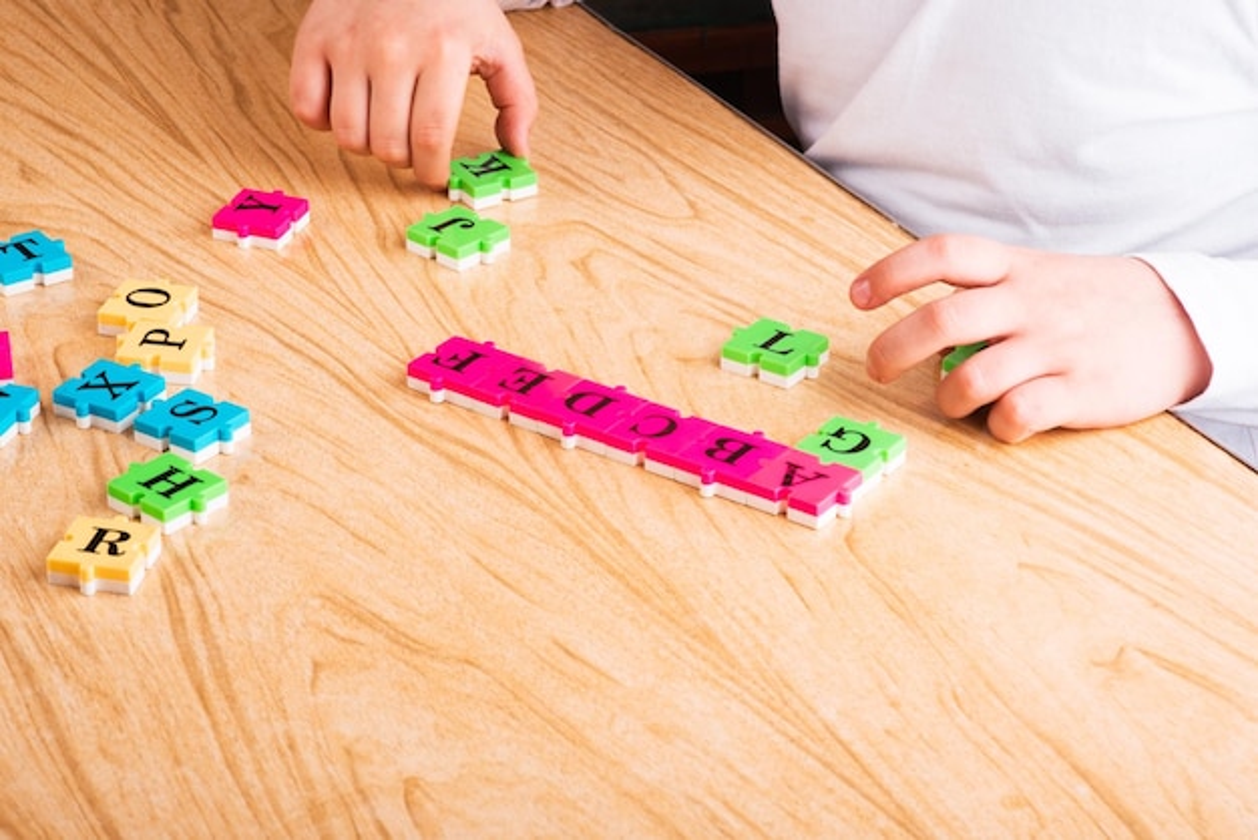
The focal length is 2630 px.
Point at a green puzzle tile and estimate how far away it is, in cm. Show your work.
Location: (167, 493)
Edge pixels: (107, 491), (226, 495)
Size in pixels = √((226 - 107)² + (495 - 491)²) = 119 px
Physical size ≈ 3.6 cm
Depth = focal length · physical size / size in pixels = 2630 · 3.6 / 119 = 79.6 cm
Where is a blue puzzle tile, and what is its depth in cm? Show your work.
Location: (193, 427)
Edge pixels: (135, 427), (250, 427)
Size in pixels = 250 - 135 = 115 px
Physical size ≈ 3.6 cm
Depth = focal length · physical size / size in pixels = 2630 · 3.6 / 115 = 82.3 cm
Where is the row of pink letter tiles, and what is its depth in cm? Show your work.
Location: (636, 433)
Edge pixels: (414, 360), (849, 501)
Size in pixels = √((849 - 414)² + (501 - 360)²) = 457 px
Physical size ≈ 14.5 cm
Depth = focal length · physical size / size in pixels = 2630 · 14.5 / 457 = 83.4 cm
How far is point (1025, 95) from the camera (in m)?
1.051
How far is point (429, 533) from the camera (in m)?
0.790
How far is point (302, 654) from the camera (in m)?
0.741
